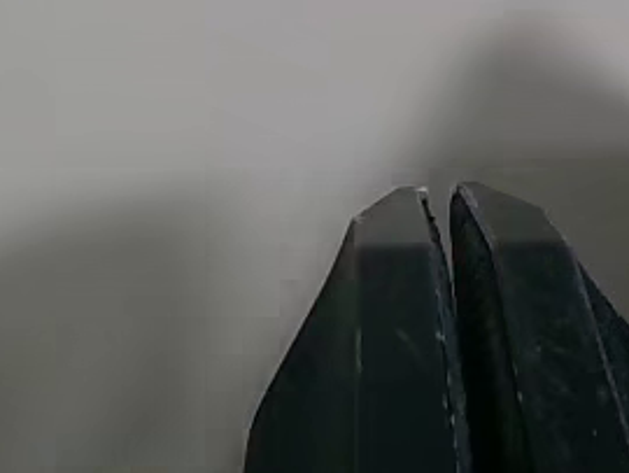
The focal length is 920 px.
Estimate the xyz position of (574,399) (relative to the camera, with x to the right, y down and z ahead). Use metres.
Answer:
(0.018, 0.011, 0.064)

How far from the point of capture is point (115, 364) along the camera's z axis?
0.410 feet

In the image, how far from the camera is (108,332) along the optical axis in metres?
0.126

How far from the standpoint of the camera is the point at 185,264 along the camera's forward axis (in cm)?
13.3

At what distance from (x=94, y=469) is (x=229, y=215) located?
0.039 metres

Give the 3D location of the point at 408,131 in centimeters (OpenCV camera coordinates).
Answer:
(1.6, -1.7, 15.1)

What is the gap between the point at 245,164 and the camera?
141 millimetres

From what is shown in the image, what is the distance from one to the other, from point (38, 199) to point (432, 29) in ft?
0.239

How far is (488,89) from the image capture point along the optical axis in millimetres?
157

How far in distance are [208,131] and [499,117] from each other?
0.050 m

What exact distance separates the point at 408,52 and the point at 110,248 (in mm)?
61

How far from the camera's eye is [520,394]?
0.064 meters

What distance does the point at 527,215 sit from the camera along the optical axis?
0.270ft

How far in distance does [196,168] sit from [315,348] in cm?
7.1

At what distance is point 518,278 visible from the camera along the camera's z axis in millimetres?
74

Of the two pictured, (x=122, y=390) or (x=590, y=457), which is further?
(x=122, y=390)

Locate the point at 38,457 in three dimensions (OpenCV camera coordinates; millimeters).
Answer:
(-34, 27, 119)

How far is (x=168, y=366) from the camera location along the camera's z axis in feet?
0.416
